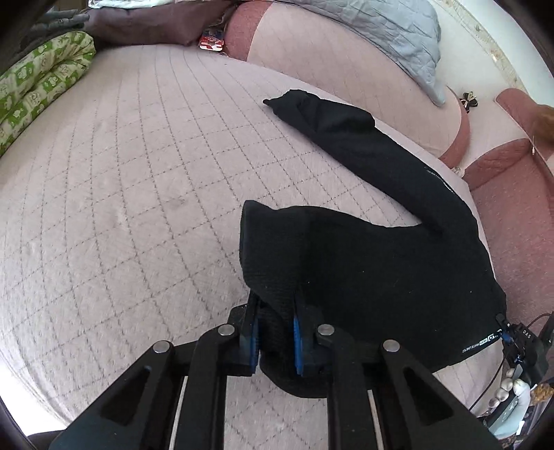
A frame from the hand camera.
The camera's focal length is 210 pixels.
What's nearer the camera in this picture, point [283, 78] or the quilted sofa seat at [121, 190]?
quilted sofa seat at [121, 190]
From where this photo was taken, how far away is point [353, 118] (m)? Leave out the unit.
0.292
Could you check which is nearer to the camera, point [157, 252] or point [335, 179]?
point [157, 252]
